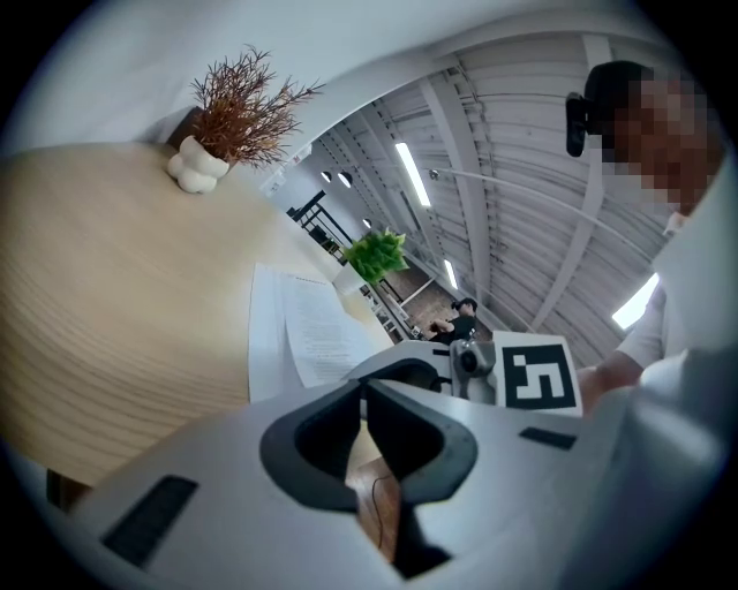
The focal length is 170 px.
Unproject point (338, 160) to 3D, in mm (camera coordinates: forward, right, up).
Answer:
(4262, -869, 3854)

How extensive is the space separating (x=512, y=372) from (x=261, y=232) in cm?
52.2

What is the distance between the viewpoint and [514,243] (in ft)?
7.460

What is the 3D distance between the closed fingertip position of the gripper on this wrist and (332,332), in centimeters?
15.3

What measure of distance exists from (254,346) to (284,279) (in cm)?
16.1

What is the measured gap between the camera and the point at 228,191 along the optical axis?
1.184 feet

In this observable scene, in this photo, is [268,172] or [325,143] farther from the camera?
[325,143]

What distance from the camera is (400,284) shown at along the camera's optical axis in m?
4.643

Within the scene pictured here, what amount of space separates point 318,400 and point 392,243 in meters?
0.535

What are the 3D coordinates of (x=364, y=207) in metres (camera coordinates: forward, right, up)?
(4.967, -0.113, 2.626)

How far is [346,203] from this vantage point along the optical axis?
484.2 centimetres

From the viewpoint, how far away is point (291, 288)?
0.288m

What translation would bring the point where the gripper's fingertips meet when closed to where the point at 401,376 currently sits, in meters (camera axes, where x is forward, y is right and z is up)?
(0.054, 0.025, -0.029)

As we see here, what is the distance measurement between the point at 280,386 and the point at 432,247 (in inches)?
187.50

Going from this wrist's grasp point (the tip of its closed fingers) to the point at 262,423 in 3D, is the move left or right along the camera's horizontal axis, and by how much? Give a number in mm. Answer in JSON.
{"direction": "left", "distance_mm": 49}

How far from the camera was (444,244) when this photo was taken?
13.973 feet

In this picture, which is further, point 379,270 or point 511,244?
point 511,244

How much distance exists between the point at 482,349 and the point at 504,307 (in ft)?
14.839

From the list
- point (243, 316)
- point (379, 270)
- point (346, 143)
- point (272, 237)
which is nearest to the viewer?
point (243, 316)

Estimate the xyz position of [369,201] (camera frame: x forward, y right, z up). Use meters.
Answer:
(4.898, 0.026, 2.825)

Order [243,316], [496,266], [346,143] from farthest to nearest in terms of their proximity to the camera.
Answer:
[346,143] → [496,266] → [243,316]

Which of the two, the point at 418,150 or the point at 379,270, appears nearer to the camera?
the point at 379,270

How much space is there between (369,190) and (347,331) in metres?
5.399

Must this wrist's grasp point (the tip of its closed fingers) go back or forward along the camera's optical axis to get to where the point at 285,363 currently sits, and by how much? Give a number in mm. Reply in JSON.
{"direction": "forward", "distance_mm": 66}

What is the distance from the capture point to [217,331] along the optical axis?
5.44 inches

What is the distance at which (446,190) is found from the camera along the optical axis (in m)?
2.793

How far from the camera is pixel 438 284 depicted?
175.69 inches
